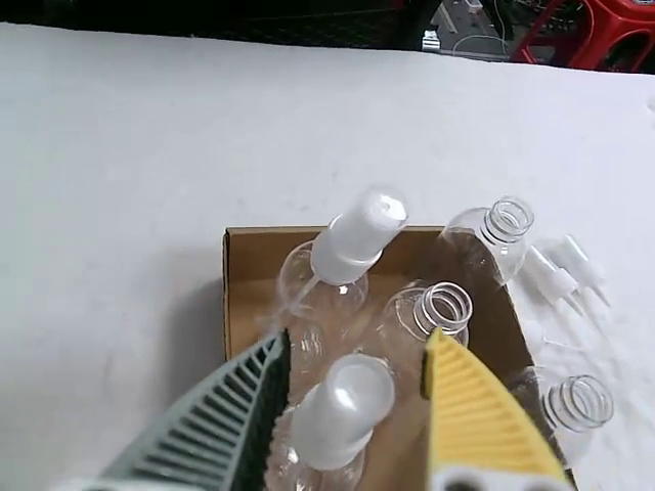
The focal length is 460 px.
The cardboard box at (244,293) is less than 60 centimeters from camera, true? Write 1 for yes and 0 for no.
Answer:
1
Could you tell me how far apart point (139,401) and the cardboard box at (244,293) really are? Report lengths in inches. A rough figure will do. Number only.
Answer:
3
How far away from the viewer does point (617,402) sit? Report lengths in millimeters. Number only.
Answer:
284
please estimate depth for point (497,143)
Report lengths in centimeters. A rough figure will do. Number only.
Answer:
35
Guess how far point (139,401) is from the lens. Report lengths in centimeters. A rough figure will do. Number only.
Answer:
22
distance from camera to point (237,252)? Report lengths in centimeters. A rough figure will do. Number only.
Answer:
23
